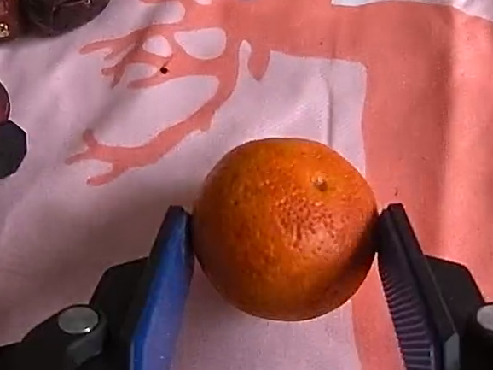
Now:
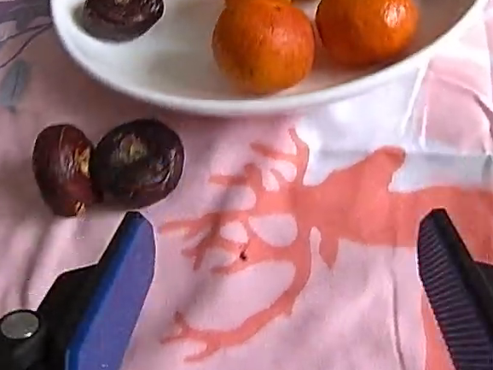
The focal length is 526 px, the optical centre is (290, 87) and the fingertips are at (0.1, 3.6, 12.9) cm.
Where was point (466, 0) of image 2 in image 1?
out of view
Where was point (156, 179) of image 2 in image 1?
out of view
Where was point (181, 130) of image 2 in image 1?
out of view
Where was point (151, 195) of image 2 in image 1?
[75, 12]
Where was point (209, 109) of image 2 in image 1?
out of view
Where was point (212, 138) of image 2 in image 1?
out of view
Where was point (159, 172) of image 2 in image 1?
out of view
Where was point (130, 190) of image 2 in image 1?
[53, 5]
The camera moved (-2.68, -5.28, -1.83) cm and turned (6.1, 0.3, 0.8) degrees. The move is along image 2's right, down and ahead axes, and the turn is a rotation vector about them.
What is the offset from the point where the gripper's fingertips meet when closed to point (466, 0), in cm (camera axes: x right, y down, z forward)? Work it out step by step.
Same point in image 1: out of view, so can't triangulate
Estimated depth ≈ 23.5 cm
Right of the camera ≈ 8.3 cm
Down from the camera ≈ -4.1 cm
From the fingertips = (right, down, depth) − fingertips = (8.3, -4.1, 23.5) − (0.1, 3.6, 12.9) = (8.2, -7.7, 10.6) cm
Between the fingers? no
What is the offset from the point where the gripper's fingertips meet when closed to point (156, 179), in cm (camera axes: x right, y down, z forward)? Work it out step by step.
Same point in image 1: out of view, so can't triangulate
Estimated depth ≈ 21.0 cm
Right of the camera ≈ -5.5 cm
Down from the camera ≈ 3.8 cm
From the fingertips = (right, down, depth) − fingertips = (-5.5, 3.8, 21.0) − (0.1, 3.6, 12.9) = (-5.6, 0.2, 8.1) cm
Between the fingers? no
